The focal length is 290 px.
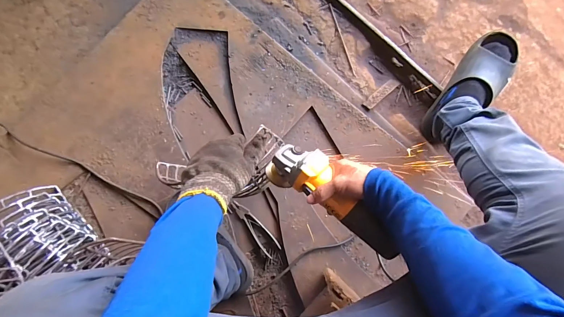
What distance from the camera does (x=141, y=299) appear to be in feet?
0.751

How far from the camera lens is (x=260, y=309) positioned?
2.275 ft

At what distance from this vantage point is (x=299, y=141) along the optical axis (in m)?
0.742

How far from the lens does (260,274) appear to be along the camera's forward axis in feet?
2.328

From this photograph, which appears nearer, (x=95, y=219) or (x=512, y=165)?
(x=512, y=165)

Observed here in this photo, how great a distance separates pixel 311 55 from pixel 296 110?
0.541ft

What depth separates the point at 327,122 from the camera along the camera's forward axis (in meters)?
0.737

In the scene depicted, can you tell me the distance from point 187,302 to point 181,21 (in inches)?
29.37

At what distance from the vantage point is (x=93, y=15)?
0.839m

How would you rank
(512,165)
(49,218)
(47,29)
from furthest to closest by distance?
(47,29) → (49,218) → (512,165)

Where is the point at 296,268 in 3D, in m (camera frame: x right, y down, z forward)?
(0.034, 0.264, 0.692)

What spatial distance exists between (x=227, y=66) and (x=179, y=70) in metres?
0.133

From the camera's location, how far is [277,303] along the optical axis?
69.9 cm

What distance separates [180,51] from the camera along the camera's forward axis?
2.570 ft

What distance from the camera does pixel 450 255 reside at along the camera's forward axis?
1.102 feet

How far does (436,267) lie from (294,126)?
48.1 cm

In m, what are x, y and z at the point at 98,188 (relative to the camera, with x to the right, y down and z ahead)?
(-0.468, 0.076, 0.741)

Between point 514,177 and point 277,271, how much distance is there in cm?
51.5

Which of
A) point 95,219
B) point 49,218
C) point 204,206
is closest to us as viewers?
point 204,206

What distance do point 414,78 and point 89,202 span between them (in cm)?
90.2

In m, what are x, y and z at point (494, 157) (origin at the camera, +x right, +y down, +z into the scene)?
(0.348, -0.001, 0.476)

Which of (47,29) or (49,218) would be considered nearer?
(49,218)

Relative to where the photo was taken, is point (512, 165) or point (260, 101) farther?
point (260, 101)
